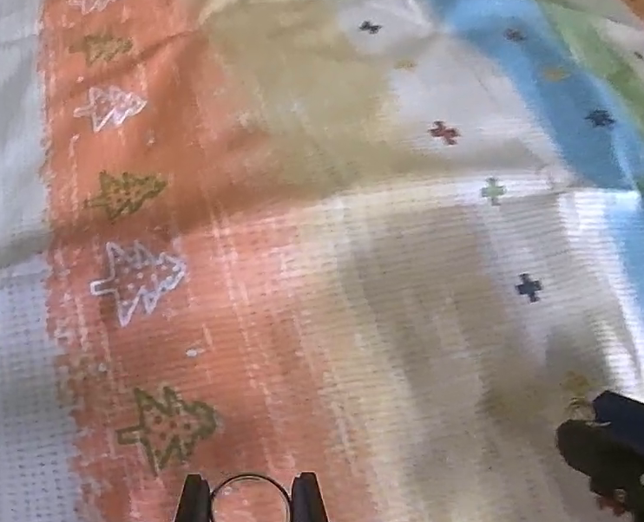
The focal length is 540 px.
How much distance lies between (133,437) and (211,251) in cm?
8.9

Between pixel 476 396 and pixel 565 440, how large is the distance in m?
0.071

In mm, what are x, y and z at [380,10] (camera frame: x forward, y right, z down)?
(396, 52, -203)

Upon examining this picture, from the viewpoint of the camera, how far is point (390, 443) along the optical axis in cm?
21.8

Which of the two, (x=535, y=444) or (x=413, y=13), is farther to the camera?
(x=413, y=13)

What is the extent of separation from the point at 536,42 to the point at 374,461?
0.391m

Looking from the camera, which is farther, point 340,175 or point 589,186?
point 589,186

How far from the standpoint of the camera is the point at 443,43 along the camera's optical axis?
1.257 ft

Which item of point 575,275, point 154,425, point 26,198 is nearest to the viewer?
point 154,425

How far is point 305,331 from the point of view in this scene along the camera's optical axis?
241mm

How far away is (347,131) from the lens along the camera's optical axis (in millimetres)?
309

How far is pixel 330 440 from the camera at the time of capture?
215mm

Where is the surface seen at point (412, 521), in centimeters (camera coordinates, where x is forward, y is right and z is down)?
(20.1, 4.1, 10.6)

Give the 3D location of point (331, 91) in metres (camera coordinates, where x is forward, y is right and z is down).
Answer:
(0.326, 0.008, -0.108)

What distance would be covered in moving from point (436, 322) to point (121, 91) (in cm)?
22.9

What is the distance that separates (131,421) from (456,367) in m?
0.149

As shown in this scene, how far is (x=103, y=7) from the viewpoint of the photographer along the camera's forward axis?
13.94 inches

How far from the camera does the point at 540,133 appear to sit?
0.344m

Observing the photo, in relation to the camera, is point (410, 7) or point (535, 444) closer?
point (535, 444)

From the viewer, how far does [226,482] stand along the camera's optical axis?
0.197 metres

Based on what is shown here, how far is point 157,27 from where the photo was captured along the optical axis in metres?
0.348

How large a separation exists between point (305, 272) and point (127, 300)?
0.084m

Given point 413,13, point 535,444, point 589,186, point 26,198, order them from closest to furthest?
point 535,444 < point 26,198 < point 589,186 < point 413,13
